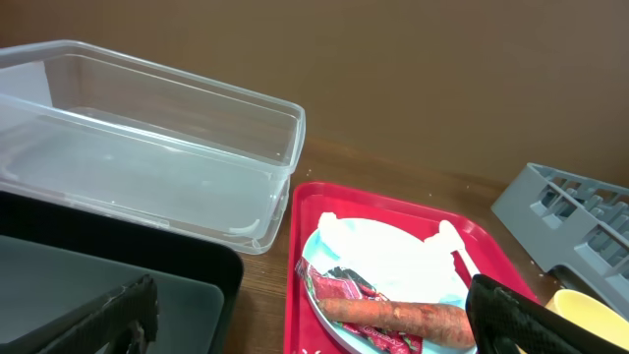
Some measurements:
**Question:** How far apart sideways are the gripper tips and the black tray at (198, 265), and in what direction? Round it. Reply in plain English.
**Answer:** Measured left/right from the fingertips, the black tray sits 10 cm to the left.

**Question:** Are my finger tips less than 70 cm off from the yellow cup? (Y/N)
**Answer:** Y

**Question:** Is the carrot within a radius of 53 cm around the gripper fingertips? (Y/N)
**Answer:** Y

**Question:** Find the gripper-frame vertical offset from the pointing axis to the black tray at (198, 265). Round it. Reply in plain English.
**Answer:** In the end effector's frame, the vertical correction needed to align with the black tray at (198, 265) is 11 cm down.

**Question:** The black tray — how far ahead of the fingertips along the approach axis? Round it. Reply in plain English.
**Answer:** Moving straight along its axis, the tool tip reaches the level of the black tray after 14 cm.

